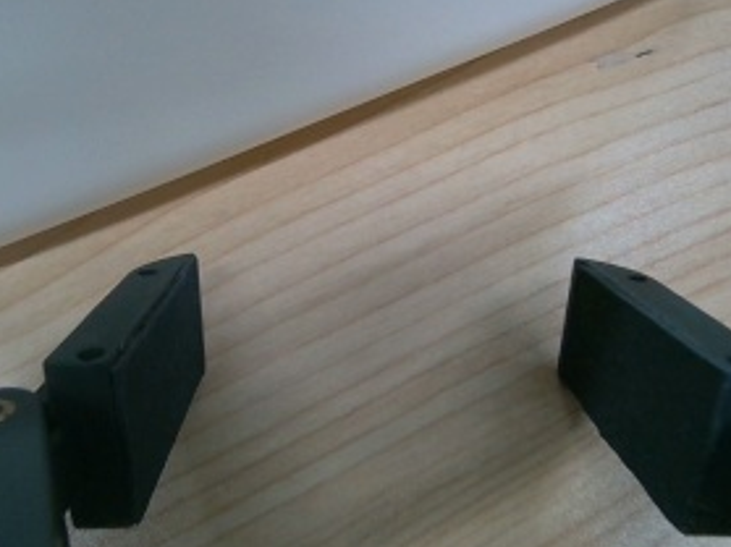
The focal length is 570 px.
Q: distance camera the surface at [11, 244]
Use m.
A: 0.112 m
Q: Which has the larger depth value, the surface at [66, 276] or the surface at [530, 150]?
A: the surface at [530, 150]
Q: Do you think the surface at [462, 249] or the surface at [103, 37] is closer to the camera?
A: the surface at [103, 37]
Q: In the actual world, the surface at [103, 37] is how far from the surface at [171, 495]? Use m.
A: 0.073 m
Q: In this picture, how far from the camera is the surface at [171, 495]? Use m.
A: 0.092 m
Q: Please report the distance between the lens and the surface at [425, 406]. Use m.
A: 0.102 m
